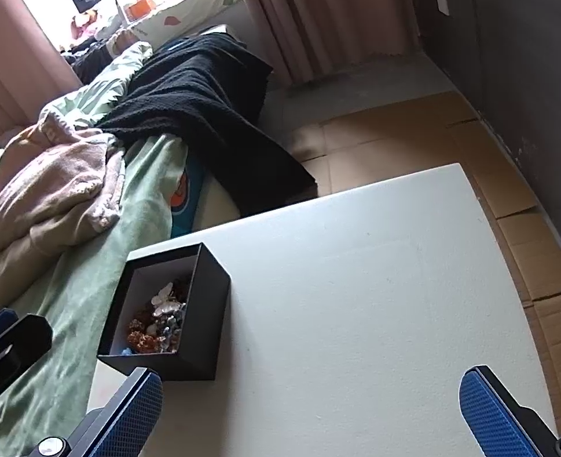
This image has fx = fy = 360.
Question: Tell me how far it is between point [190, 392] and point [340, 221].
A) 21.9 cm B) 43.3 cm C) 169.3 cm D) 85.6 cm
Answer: A

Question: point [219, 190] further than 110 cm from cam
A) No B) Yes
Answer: A

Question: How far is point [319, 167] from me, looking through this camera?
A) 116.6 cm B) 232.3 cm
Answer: A

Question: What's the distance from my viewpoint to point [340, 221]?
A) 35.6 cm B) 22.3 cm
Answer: A

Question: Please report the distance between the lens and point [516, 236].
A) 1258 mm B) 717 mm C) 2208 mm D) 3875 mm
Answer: B

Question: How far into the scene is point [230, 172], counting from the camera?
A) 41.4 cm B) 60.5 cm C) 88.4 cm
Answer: C

